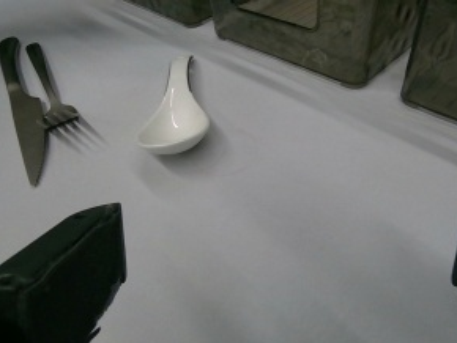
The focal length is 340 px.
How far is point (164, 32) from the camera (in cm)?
31.1
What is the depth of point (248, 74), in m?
0.25
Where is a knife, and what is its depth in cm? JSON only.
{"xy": [24, 104], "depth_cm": 25.8}
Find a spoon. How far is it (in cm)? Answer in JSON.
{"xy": [175, 128], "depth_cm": 21.5}
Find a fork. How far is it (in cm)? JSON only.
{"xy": [62, 114], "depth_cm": 24.2}
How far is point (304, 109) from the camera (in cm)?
21.5
